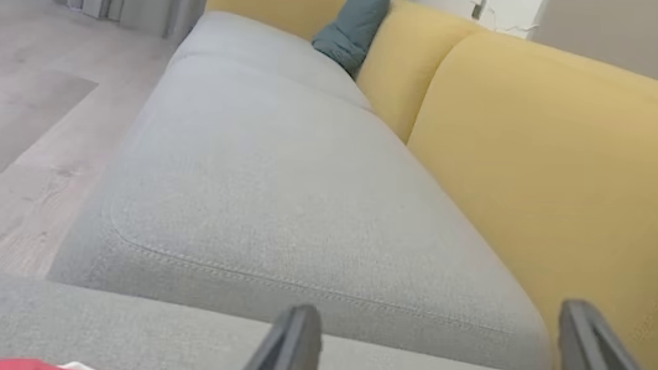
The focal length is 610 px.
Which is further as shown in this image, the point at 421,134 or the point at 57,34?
the point at 57,34

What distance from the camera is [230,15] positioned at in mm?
2706

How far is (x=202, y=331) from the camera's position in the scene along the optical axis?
424mm

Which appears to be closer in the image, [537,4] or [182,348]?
[182,348]

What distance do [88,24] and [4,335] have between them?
3.183 m

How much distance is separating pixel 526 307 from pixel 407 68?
119.7 centimetres

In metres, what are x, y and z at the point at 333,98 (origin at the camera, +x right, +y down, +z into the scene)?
(0.017, -0.218, 1.613)

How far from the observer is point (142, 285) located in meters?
0.590

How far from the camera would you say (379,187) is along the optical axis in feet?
3.038

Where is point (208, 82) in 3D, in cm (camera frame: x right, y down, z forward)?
(-22.1, -19.0, 123.7)

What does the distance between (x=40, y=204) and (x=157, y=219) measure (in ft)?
2.624

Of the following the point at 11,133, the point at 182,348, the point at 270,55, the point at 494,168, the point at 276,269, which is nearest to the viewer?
the point at 182,348

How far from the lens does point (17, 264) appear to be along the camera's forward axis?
1.088m

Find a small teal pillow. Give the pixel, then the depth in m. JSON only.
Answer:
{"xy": [354, 25], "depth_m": 2.454}

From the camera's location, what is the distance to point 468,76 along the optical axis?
4.667 ft

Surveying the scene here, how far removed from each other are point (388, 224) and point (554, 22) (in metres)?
1.284

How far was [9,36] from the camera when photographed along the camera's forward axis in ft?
8.278

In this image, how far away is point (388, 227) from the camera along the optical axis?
772mm
